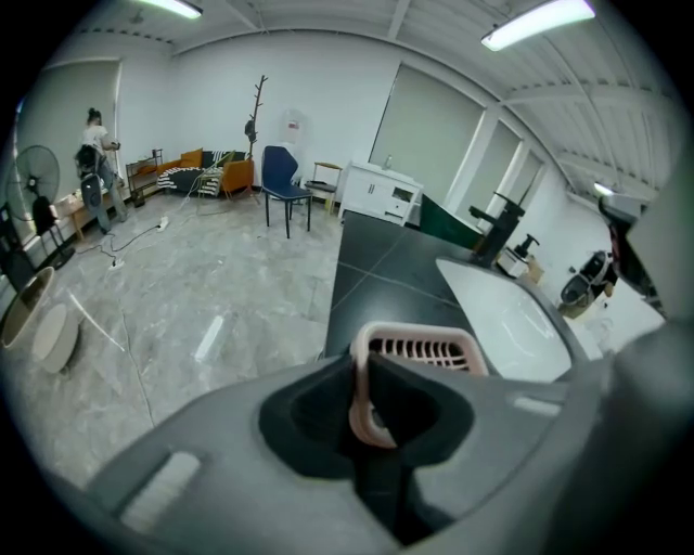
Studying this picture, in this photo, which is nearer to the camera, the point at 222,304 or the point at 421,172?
the point at 222,304

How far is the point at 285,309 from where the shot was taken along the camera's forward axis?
0.971 meters

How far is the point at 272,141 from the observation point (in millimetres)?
1915

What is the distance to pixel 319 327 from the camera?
943 millimetres

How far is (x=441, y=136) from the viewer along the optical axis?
195.9 centimetres

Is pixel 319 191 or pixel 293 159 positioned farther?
pixel 319 191

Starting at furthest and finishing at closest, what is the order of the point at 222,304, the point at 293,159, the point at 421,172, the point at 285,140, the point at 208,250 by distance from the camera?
the point at 421,172
the point at 285,140
the point at 293,159
the point at 208,250
the point at 222,304

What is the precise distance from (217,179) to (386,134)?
97.84 inches

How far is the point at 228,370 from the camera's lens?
0.614 m

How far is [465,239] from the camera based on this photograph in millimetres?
2244

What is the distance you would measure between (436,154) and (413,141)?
0.441 metres

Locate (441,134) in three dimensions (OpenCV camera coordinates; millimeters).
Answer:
(1347, -2221, 1949)

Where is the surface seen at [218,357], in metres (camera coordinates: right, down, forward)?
(-0.702, 0.420, 0.638)

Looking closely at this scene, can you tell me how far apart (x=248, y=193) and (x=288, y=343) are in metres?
2.558

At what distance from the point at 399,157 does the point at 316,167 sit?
1324mm

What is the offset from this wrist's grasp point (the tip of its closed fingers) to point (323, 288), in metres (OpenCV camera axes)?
(-0.248, 0.049, 1.073)

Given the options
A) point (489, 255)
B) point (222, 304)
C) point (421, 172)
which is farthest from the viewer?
point (421, 172)

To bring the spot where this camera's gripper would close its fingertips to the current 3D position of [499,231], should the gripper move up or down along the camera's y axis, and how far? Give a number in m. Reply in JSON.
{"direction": "up", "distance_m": 0.166}

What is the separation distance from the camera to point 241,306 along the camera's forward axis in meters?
0.887

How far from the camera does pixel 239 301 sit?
0.903 m

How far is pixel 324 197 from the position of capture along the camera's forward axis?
2460 mm

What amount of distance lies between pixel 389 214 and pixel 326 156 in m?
1.301

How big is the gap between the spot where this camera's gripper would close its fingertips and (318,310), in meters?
0.974

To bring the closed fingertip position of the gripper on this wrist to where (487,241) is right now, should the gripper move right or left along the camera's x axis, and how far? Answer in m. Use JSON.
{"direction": "right", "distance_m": 0.346}

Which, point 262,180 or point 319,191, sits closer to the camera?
point 262,180

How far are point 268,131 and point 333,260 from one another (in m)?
2.337

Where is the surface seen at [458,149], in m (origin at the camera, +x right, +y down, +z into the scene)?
(1.682, -2.094, 2.063)
